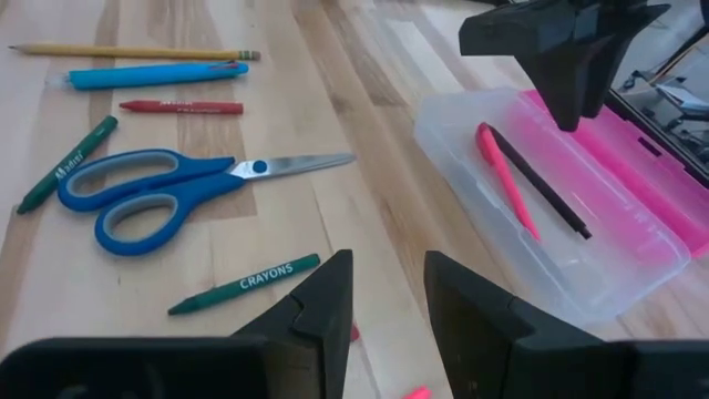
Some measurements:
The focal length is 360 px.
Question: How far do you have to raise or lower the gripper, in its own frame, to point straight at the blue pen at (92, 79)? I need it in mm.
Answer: Up 48 mm

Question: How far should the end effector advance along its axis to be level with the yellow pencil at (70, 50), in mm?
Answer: About 216 mm

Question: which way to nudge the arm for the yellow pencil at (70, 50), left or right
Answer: Left

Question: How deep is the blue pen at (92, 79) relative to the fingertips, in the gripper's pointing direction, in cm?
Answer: About 18.6 cm

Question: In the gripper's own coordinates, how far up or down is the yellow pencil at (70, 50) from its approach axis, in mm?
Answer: Up 70 mm

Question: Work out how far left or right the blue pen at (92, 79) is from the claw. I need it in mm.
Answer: Left 209 mm

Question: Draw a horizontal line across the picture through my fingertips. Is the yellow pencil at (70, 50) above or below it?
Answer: Above

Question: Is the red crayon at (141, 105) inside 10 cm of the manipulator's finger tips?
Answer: No

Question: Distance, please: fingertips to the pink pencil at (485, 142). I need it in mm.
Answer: About 269 mm

